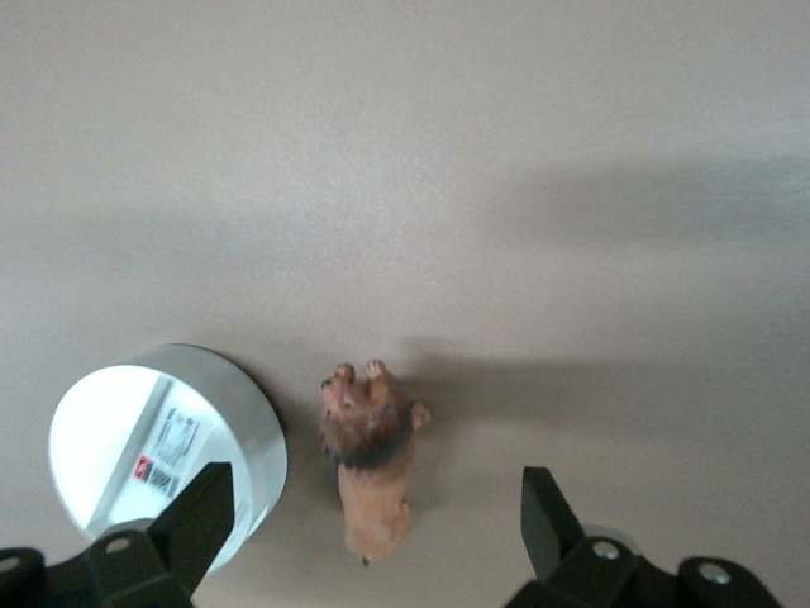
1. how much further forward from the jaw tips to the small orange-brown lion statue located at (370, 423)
0.6 inches
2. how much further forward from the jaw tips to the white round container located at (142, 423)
3.1 inches
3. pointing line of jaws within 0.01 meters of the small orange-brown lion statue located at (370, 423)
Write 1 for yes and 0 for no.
0
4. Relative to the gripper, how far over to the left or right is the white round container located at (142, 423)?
4.8 inches left
